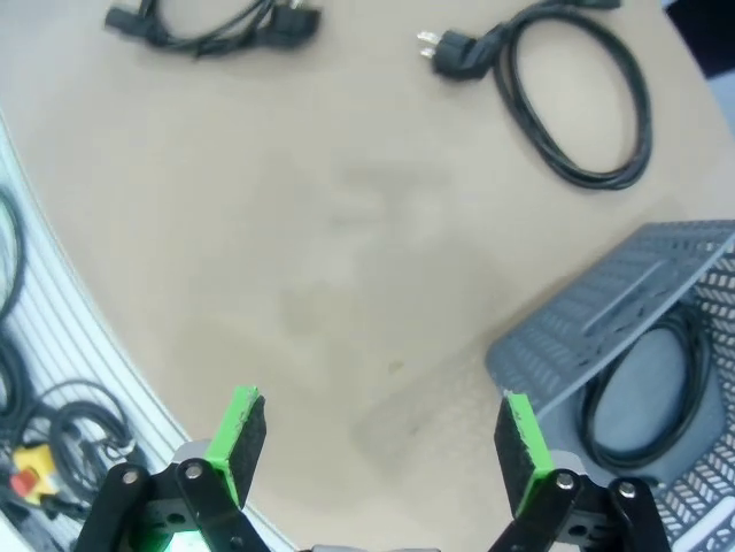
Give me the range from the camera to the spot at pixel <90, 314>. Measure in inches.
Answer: About 17.9 inches.
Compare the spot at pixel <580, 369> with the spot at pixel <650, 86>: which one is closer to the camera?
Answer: The spot at pixel <580, 369>, by the look of it.
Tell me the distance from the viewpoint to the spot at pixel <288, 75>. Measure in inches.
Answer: The spot at pixel <288, 75> sits about 11.2 inches away.
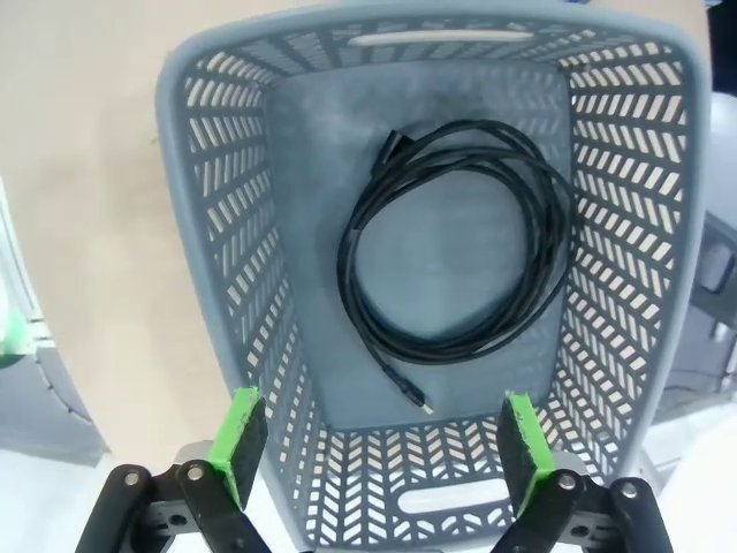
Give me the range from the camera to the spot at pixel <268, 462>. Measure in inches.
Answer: About 7.9 inches.
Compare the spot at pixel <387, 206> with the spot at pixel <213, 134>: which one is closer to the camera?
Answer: The spot at pixel <213, 134>, by the look of it.
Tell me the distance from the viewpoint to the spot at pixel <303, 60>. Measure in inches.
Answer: The spot at pixel <303, 60> sits about 7.1 inches away.
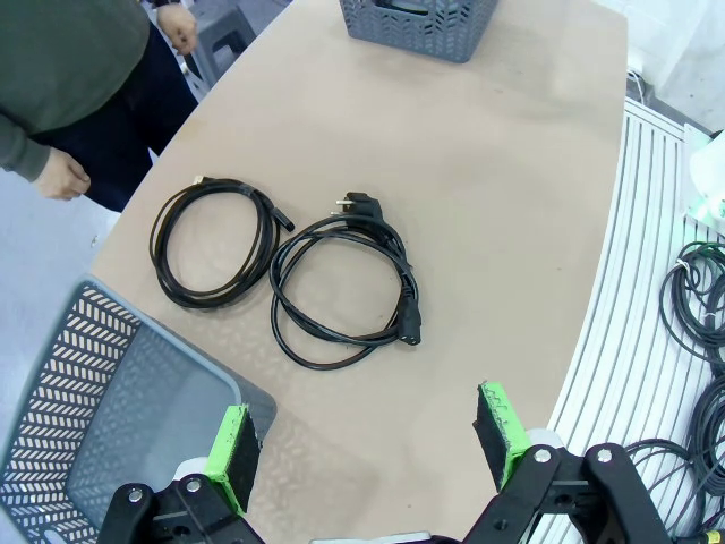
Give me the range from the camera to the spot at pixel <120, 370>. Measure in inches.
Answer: About 16.4 inches.
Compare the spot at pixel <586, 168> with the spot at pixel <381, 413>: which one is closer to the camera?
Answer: The spot at pixel <381, 413>, by the look of it.
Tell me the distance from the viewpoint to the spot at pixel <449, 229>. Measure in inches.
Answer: The spot at pixel <449, 229> sits about 18.2 inches away.
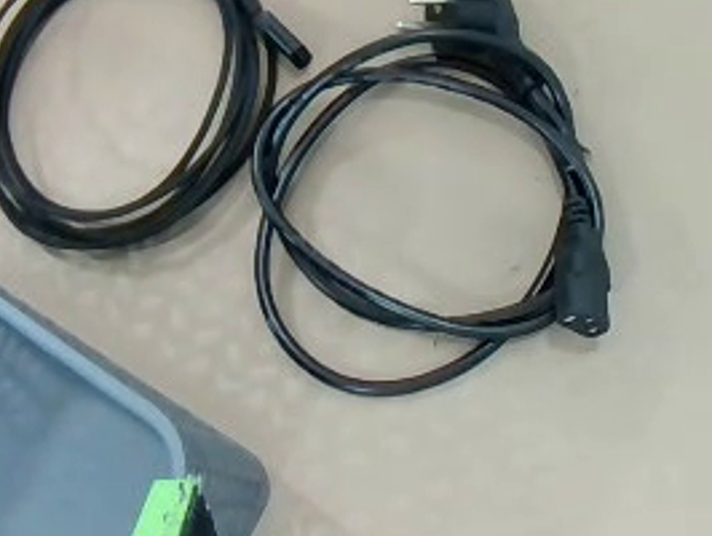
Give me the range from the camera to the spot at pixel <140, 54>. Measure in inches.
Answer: About 18.9 inches.
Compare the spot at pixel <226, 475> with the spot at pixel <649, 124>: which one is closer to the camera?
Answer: The spot at pixel <226, 475>, by the look of it.
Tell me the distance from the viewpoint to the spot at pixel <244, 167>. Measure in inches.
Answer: The spot at pixel <244, 167> sits about 17.9 inches away.
